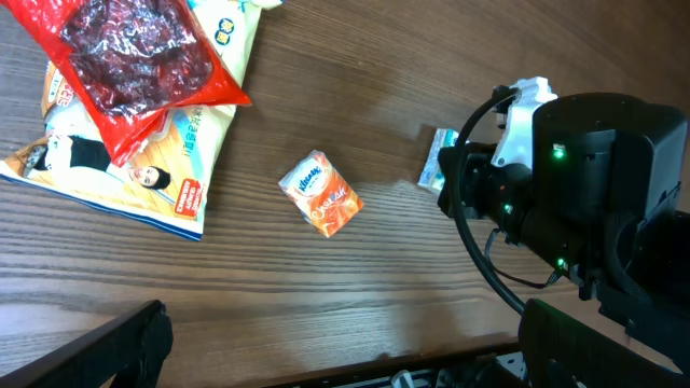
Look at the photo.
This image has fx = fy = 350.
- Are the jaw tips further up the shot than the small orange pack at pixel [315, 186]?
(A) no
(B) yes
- (A) no
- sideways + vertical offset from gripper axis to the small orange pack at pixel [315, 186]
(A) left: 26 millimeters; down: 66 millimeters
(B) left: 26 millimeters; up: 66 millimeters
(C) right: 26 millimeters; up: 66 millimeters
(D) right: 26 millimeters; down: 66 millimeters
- (A) left: 26 millimeters; down: 66 millimeters
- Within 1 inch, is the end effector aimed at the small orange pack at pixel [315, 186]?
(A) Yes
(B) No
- (B) No
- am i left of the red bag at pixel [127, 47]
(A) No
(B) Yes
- (A) No
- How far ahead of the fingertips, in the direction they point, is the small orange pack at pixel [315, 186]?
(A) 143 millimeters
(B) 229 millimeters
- (B) 229 millimeters
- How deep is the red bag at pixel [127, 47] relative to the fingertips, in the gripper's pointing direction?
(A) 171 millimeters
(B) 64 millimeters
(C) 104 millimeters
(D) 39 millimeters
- (A) 171 millimeters
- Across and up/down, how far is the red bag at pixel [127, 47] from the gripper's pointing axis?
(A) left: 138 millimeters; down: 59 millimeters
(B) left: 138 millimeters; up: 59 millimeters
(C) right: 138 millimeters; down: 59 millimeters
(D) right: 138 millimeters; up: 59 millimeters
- (B) left: 138 millimeters; up: 59 millimeters
